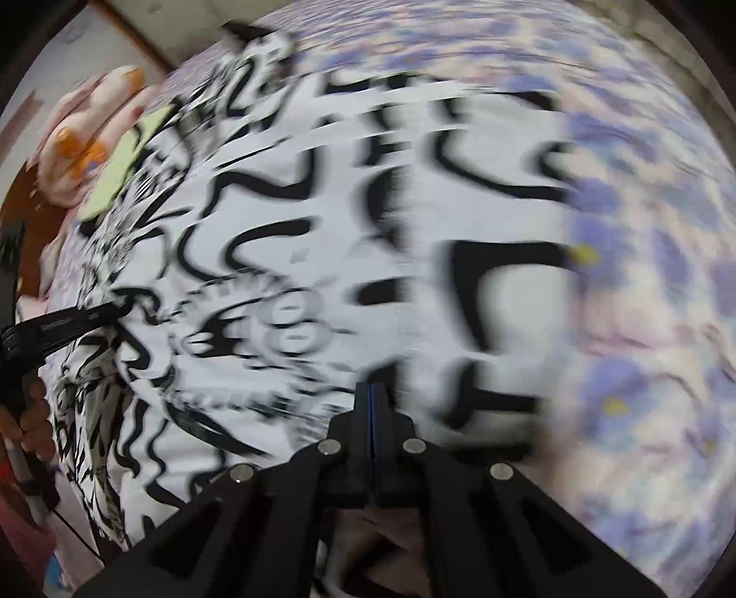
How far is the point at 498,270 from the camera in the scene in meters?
0.101

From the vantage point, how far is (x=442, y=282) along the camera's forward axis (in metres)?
0.111

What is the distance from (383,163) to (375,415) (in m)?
0.124

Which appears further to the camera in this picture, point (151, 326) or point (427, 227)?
point (151, 326)

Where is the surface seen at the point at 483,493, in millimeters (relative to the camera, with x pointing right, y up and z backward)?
(32, -49, -63)

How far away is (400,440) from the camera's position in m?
0.088

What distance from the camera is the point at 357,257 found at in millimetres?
132

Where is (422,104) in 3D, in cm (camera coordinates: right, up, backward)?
(3.3, 13.2, -13.5)

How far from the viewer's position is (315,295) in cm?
13.8

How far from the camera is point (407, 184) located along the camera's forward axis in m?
0.126

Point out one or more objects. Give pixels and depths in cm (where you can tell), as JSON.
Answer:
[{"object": "garment", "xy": [321, 207], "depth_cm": 14.8}, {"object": "purple flowered bedsheet", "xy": [644, 275]}]

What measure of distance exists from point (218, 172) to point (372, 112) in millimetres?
145

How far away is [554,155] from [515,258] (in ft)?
0.223

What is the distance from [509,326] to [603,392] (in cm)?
4.8

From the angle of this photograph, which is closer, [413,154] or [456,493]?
[456,493]

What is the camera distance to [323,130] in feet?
0.528

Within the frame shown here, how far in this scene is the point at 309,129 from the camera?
0.168 m

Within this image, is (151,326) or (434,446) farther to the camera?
(151,326)
